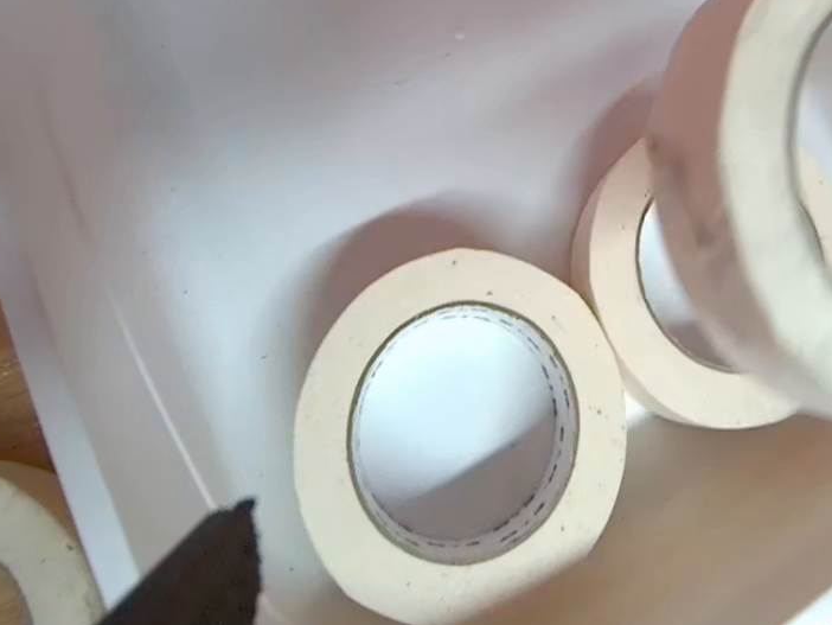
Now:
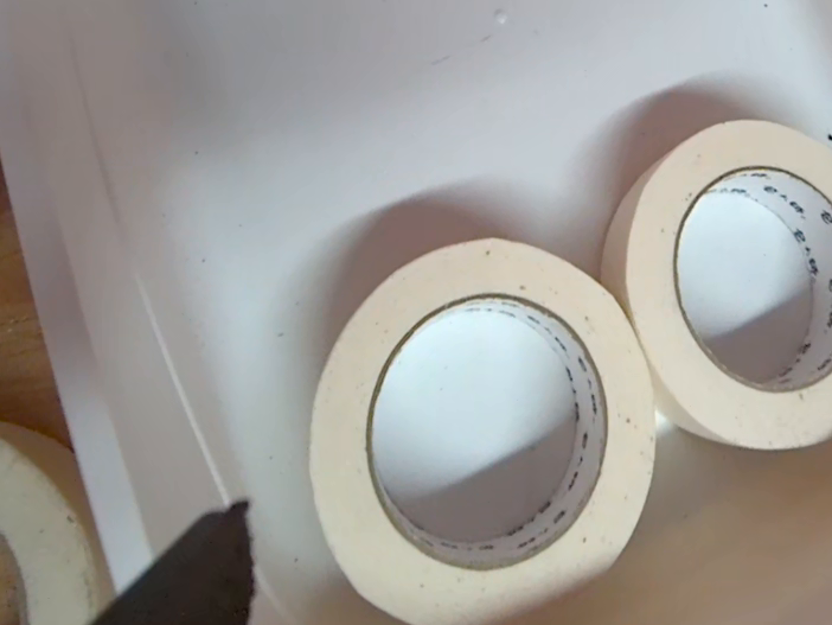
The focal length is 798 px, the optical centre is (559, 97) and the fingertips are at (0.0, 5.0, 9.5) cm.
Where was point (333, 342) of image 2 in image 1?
[311, 358]
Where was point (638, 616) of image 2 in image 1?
[619, 597]
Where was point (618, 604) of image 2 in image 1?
[599, 588]
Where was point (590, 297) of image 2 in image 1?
[556, 297]
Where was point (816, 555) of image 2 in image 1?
[788, 527]
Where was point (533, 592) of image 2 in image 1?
[516, 582]
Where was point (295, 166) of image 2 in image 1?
[267, 193]
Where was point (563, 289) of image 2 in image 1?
[530, 292]
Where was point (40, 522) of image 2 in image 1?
[42, 552]
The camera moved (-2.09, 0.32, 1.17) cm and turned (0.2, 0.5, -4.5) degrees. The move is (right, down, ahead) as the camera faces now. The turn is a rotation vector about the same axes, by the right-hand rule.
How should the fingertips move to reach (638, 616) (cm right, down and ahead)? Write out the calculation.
In image 1: (619, 597)
Lens distortion: small
Corrected for the turn = (619, 597) rotated by (-0.2, -0.5, 4.5) degrees = (573, 604)
Shift in x = 573 - 638 = -65 px
Pixels from centre = 573 - 559 = 14 px
Depth = (focal length * move right - pixels from centre * move ahead) / shift = (798 * (-2.09) - 14 * 1.17) / (-65) = (-1667.82 - 16.38) / (-65) = -1684.2 / (-65) = 25.9 cm
Right of the camera ≈ 2.5 cm
Down from the camera ≈ 15.7 cm
From the fingertips = (right, down, depth) - fingertips = (2.5, 15.7, 25.9) - (0.0, 5.0, 9.5) = (2.5, 10.7, 16.4) cm
Would closing now pinch that exact spot? no
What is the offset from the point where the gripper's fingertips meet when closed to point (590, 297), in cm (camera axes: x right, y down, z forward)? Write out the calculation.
In image 1: (556, 297)
Lens distortion: small
Corrected for the turn = (556, 297) rotated by (-0.2, -0.5, 4.5) degrees = (533, 299)
Shift in x = 533 - 590 = -57 px
Pixels from centre = 533 - 559 = -26 px
Depth = (focal length * move right - pixels from centre * move ahead) / shift = (798 * (-2.09) - (-26) * 1.17) / (-57) = (-1667.82 - (-30.42)) / (-57) = -1637.4 / (-57) = 28.7 cm
Right of the camera ≈ 1.1 cm
Down from the camera ≈ 6.7 cm
From the fingertips = (right, down, depth) - fingertips = (1.1, 6.7, 28.7) - (0.0, 5.0, 9.5) = (1.1, 1.7, 19.2) cm
Would closing now pinch that exact spot? no
